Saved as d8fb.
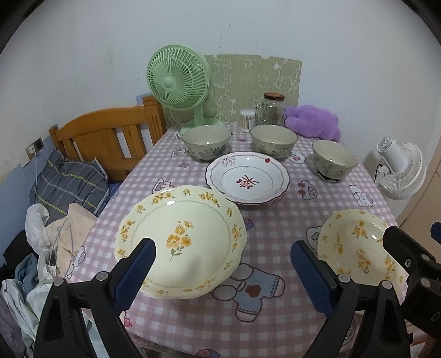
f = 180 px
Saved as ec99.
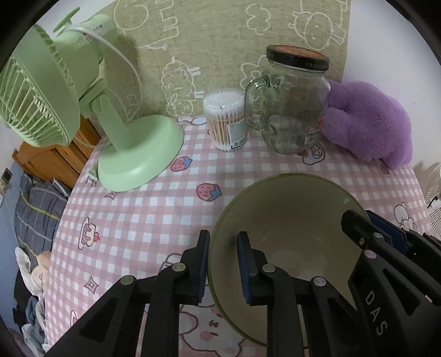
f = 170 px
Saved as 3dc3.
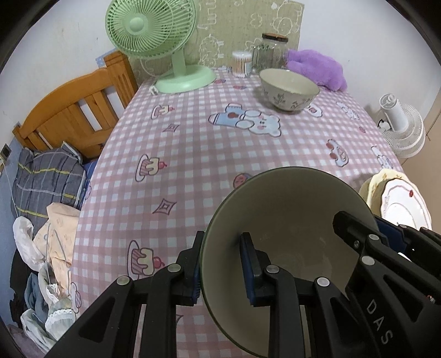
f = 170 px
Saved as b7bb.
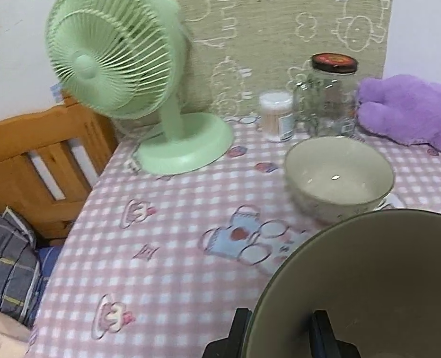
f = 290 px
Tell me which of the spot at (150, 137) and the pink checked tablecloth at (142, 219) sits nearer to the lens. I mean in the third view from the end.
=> That's the pink checked tablecloth at (142, 219).
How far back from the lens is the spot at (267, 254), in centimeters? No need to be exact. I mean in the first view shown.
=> Close to 25 centimeters.
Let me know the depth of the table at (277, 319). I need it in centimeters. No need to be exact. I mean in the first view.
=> 17 centimeters, roughly.
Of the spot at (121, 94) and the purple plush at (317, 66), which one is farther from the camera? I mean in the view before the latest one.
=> The farther one is the spot at (121, 94).
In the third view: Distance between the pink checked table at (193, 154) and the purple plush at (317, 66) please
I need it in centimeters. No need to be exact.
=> The distance is about 47 centimeters.
